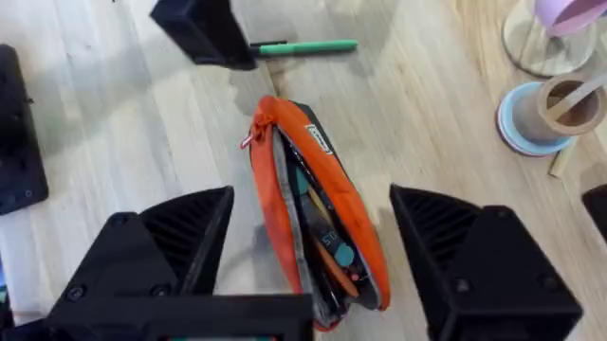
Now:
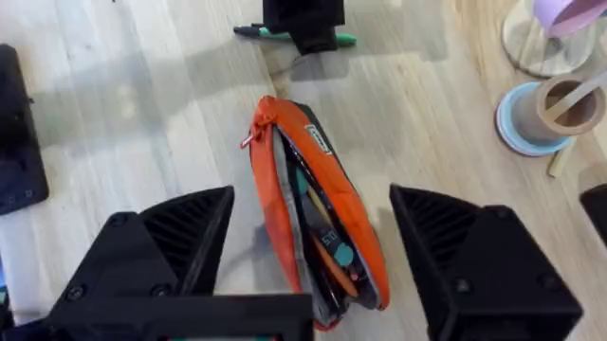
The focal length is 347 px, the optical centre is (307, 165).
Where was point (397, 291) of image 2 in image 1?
[398, 291]
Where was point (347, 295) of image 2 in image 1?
[348, 295]
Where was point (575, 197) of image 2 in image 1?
[577, 197]
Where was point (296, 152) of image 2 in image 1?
[296, 152]
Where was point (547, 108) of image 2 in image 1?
[549, 108]
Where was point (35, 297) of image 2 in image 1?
[35, 298]
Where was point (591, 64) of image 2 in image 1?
[592, 64]
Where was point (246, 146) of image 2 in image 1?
[246, 146]
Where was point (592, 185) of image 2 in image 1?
[593, 185]
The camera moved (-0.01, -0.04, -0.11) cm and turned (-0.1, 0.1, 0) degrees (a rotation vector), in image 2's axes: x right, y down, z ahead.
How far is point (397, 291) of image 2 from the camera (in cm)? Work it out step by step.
Same point in image 1: (398, 291)
Lens distortion: small
With the camera's turn undone = (398, 291) rotated by (0.1, -0.1, 0) degrees = (397, 290)
Parallax in y = 290 − 291 = -1 px, too small to triangulate
Estimated depth ≈ 37.1 cm
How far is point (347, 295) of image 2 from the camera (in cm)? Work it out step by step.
Same point in image 1: (348, 295)
Lens distortion: small
With the camera's turn undone = (348, 295) rotated by (0.1, -0.1, 0) degrees = (347, 294)
Parallax in y = 294 − 295 = -1 px, too small to triangulate
Estimated depth ≈ 33.5 cm
